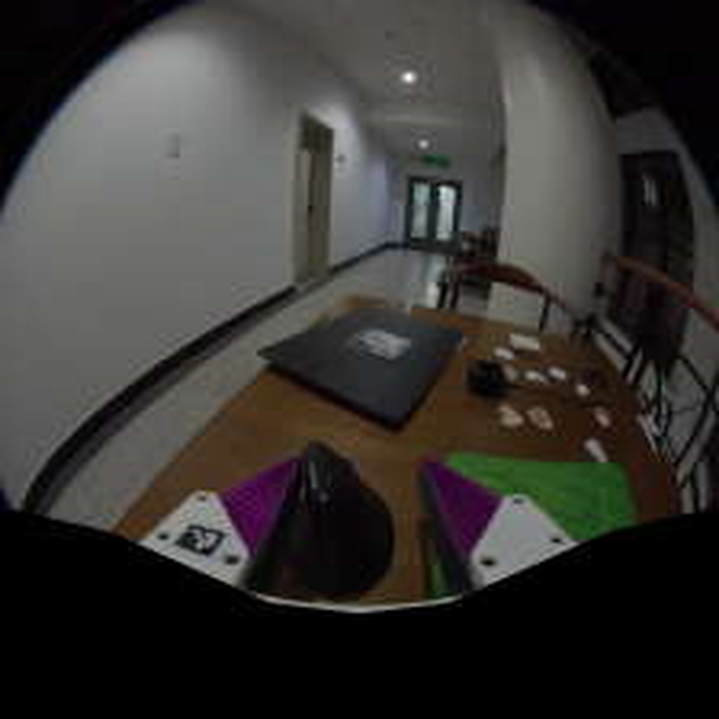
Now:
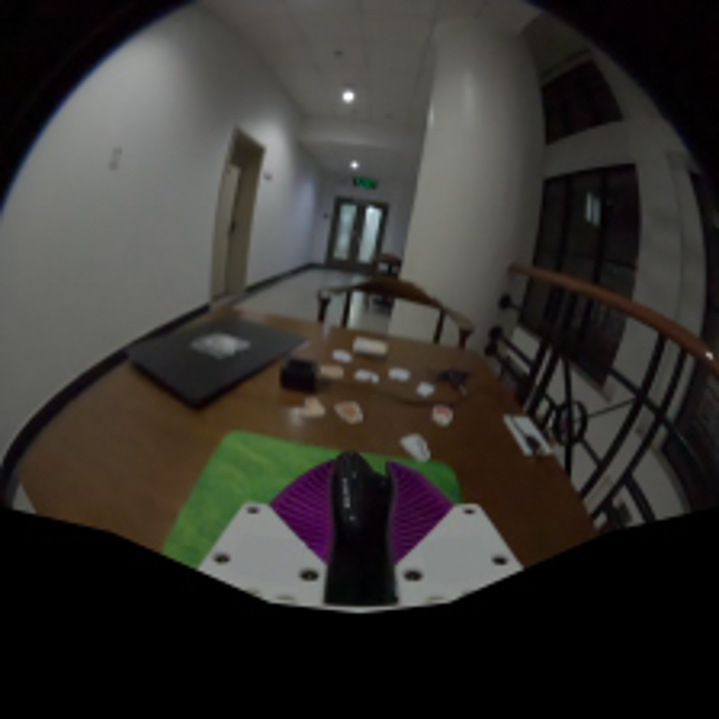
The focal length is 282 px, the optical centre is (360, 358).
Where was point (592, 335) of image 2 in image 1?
[662, 323]
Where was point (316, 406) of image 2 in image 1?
[512, 413]
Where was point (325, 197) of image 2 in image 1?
[398, 176]
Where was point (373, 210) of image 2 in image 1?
[447, 188]
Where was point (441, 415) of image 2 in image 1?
[601, 417]
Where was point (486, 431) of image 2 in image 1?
[630, 431]
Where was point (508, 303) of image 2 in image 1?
[602, 290]
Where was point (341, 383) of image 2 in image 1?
[520, 386]
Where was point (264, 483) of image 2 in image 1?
hidden
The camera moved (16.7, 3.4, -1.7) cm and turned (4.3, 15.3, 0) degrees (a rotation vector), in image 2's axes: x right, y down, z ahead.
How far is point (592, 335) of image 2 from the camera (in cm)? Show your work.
In image 1: (662, 323)
Lens distortion: too large to triangulate
Estimated depth ≈ 291.4 cm
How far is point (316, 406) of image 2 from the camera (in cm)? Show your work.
In image 1: (512, 413)
Lens distortion: too large to triangulate
Estimated depth ≈ 37.5 cm
